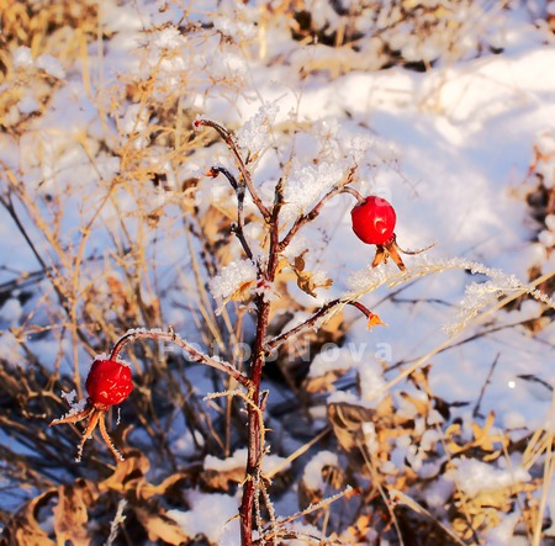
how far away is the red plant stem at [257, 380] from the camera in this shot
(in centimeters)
31.2cm
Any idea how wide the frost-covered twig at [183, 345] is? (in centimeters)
0.2cm
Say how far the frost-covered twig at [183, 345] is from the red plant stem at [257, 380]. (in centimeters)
2.5cm
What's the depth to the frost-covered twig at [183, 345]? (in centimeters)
30.2cm
